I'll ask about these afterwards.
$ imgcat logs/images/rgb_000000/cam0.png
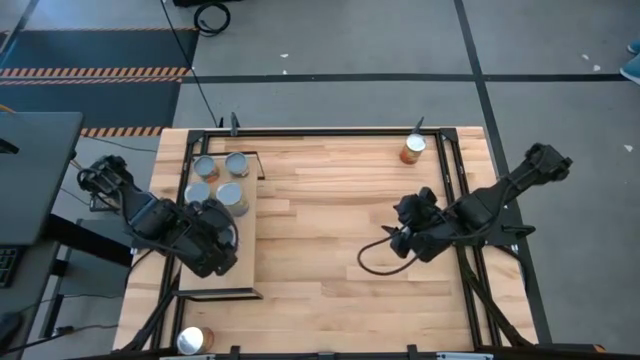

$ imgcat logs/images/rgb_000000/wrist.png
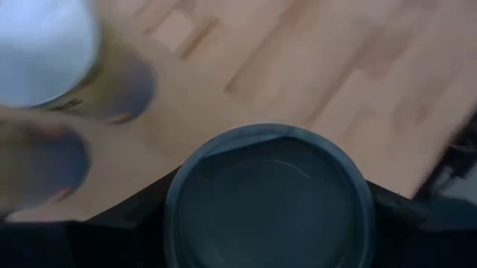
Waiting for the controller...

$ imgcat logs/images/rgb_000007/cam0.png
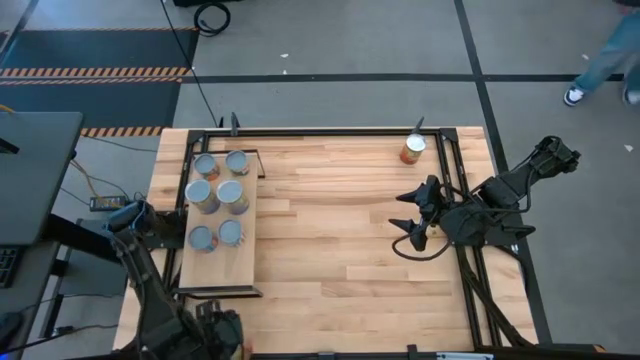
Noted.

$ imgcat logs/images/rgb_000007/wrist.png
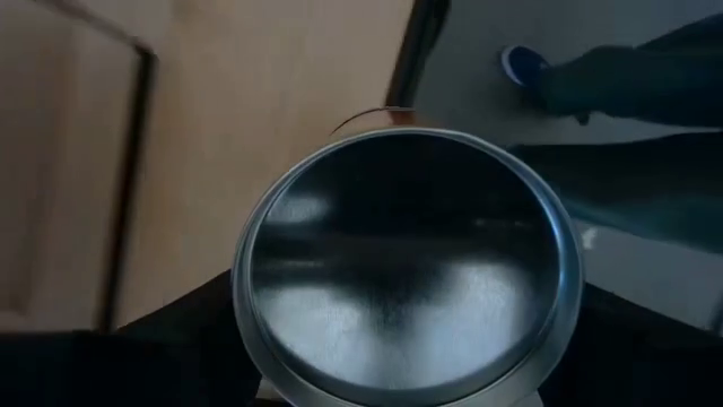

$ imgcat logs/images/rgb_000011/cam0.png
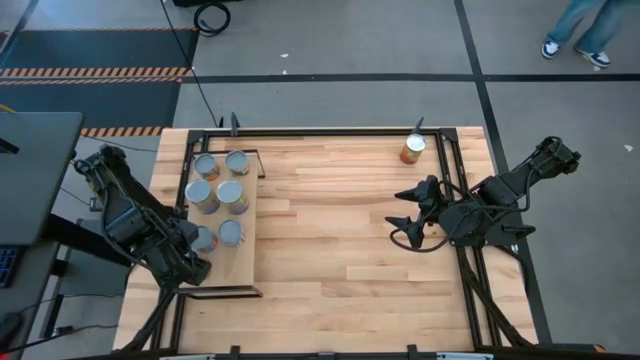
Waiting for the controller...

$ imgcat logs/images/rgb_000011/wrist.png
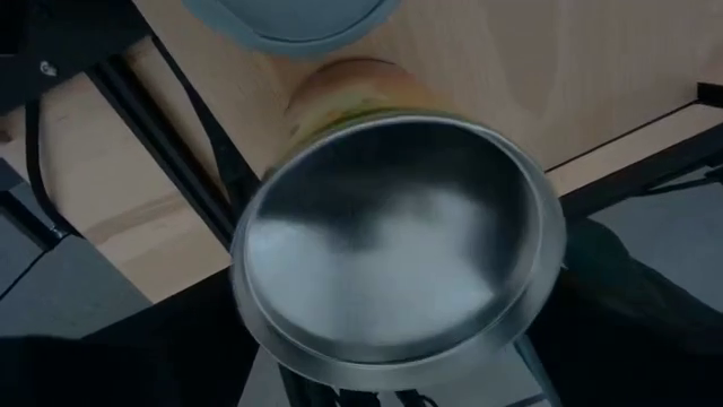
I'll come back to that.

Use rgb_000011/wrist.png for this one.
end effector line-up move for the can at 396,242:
Left: 0.2 centimeters / up: 1.7 centimeters.
